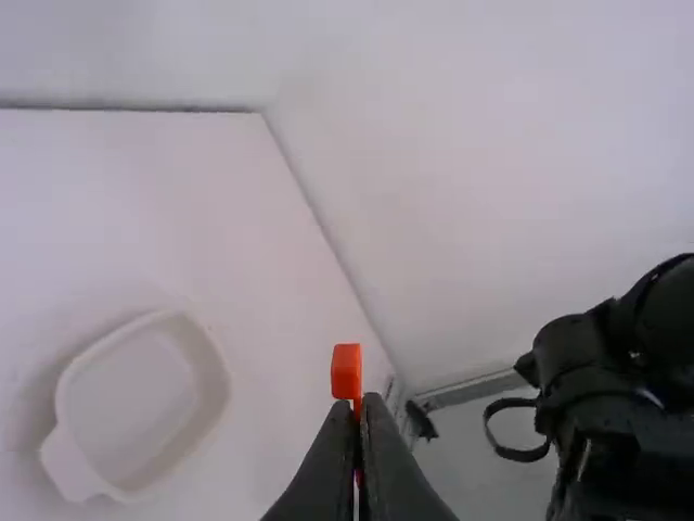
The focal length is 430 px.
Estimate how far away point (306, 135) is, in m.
0.942
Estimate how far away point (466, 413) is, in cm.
104.6
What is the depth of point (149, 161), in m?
0.583
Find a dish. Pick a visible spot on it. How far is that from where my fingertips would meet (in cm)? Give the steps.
Where the fingertips would meet: at (358, 418), depth ≈ 9.5 cm
Dish: at (136, 395), depth ≈ 43.3 cm
Ahead = object depth - fingertip depth = 43.3 - 9.5 = 33.8 cm
Right of the fingertips ≈ -22.7 cm
Down from the fingertips ≈ 10.0 cm
Total distance = √(ahead² + right² + down²) = √(33.8² + (-22.7)² + 10.0²) = 41.9 cm
